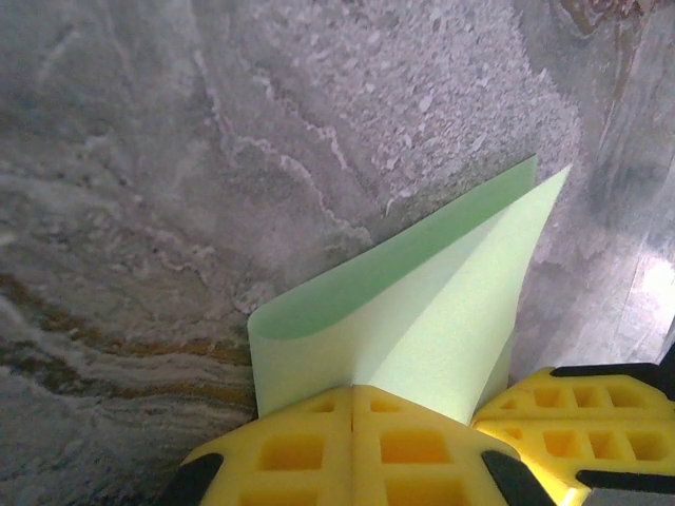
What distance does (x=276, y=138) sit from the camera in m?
0.06

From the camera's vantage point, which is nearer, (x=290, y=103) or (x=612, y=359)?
(x=290, y=103)

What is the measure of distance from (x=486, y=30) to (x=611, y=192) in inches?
4.97

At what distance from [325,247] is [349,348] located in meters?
0.03

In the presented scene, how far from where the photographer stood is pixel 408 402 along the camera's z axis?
0.08 m

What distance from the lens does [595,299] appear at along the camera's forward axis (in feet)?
0.71

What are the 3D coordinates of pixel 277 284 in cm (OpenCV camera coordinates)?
(-1.1, 0.5, 7.0)

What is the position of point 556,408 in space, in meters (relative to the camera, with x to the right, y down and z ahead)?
(0.074, 0.054, 0.142)

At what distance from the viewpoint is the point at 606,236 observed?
19.3 cm

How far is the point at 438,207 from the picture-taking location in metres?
0.09

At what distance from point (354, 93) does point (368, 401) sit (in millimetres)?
57

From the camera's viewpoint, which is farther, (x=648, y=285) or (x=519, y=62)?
(x=648, y=285)

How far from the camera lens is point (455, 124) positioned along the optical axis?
88 mm

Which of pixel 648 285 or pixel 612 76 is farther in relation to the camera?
pixel 648 285

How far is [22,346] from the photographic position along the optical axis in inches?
1.87

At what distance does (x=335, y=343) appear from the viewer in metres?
0.08

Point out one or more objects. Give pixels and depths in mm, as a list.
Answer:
- paper (422, 306): 101 mm
